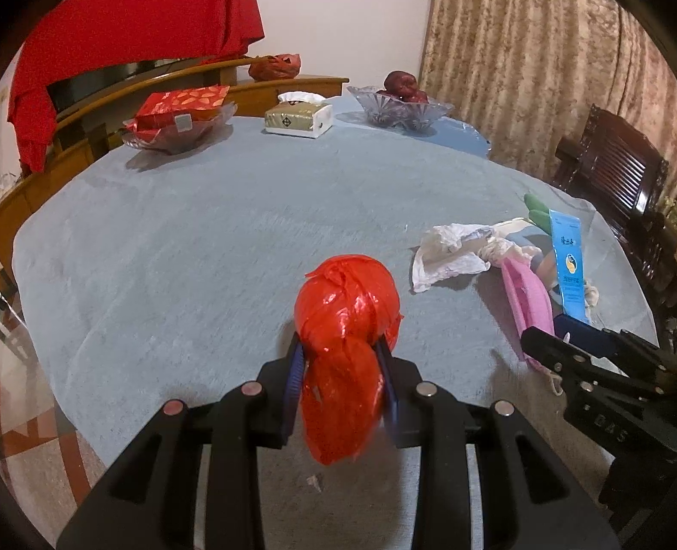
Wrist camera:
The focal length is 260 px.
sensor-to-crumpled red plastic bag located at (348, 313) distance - 10.5 cm
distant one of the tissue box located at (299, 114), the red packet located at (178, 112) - the tissue box
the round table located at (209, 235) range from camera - 23.3 cm
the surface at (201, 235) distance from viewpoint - 23.3 cm
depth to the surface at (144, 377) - 13.0 cm
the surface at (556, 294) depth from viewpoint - 20.1 cm
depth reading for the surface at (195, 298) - 18.0 cm
